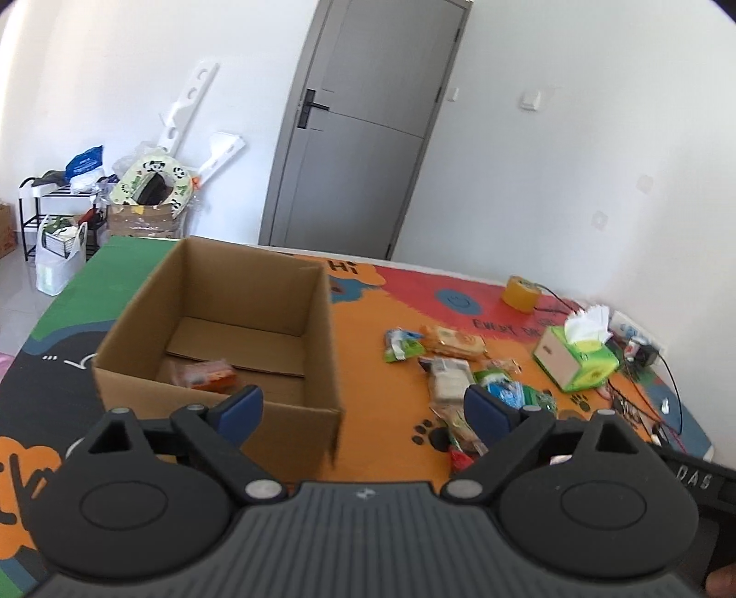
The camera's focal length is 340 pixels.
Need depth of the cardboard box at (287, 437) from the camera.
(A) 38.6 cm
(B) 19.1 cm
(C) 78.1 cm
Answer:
(B)
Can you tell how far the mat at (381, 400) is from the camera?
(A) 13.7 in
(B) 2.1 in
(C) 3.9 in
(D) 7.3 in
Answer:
(A)
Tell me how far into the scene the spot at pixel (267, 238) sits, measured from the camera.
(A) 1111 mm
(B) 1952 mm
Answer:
(B)
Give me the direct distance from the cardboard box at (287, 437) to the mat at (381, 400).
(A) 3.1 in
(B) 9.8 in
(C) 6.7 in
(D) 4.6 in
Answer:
(C)
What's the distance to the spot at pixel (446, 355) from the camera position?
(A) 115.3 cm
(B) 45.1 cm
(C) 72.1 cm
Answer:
(B)
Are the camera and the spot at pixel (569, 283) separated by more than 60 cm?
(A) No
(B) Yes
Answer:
(B)
